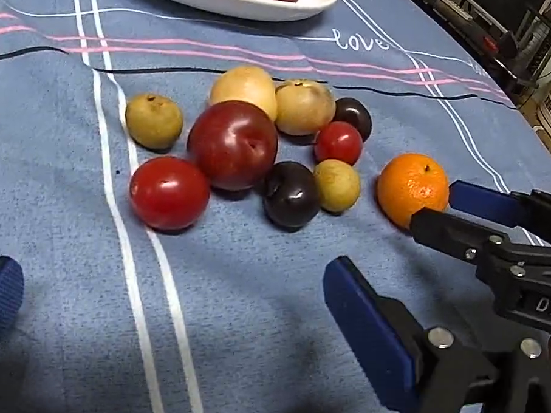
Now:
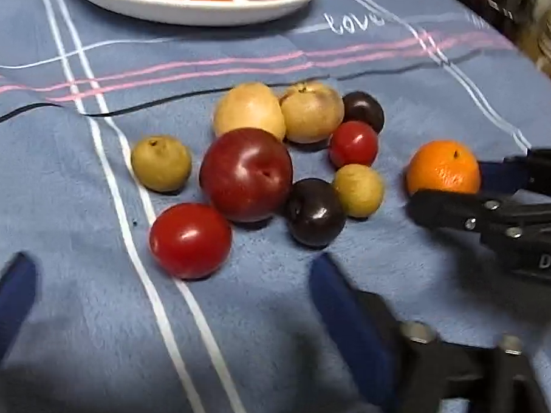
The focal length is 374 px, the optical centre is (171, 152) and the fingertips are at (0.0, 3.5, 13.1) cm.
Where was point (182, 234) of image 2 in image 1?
[162, 183]
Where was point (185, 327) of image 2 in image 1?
[149, 273]
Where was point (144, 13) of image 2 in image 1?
out of view
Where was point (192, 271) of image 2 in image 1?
[166, 222]
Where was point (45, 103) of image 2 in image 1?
[53, 48]
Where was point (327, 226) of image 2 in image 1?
[301, 209]
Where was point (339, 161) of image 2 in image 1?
[322, 156]
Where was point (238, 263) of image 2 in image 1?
[210, 227]
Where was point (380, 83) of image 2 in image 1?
[374, 100]
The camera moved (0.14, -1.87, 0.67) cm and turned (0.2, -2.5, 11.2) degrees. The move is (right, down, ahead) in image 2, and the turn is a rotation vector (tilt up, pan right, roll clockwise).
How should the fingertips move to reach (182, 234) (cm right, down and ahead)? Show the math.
Match in image 1: (162, 183)
Lens distortion: small
Corrected for the turn = (162, 183) rotated by (-0.2, 2.5, -11.2) degrees = (185, 184)
Shift in y = 184 - 234 = -50 px
Pixels from centre = 184 - 152 = 32 px
Depth = (focal length * move down - pixels from centre * move ahead) / shift = (374 * (-1.87) - 32 * 0.67) / (-50) = (-699.38 - 21.44) / (-50) = -720.82 / (-50) = 14.4 cm
Right of the camera = (x - centre x) * depth / focal length = (182 - 171) * 14.4 / 374 = 0.4 cm
Down from the camera = (y - centre y) * depth / focal length = (234 - 152) * 14.4 / 374 = 3.2 cm
From the fingertips = (right, down, depth) - fingertips = (0.4, 3.2, 14.4) - (0.0, 3.5, 13.1) = (0.4, -0.3, 1.3) cm
Between the fingers? maybe
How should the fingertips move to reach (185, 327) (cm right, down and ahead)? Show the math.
Match in image 1: (149, 273)
Lens distortion: too large to triangulate
Depth: about 12.8 cm
Right of the camera: about 0.5 cm
Down from the camera: about 6.5 cm
From the fingertips = (right, down, depth) - fingertips = (0.5, 6.5, 12.8) - (0.0, 3.5, 13.1) = (0.5, 3.0, -0.3) cm
Between the fingers? no
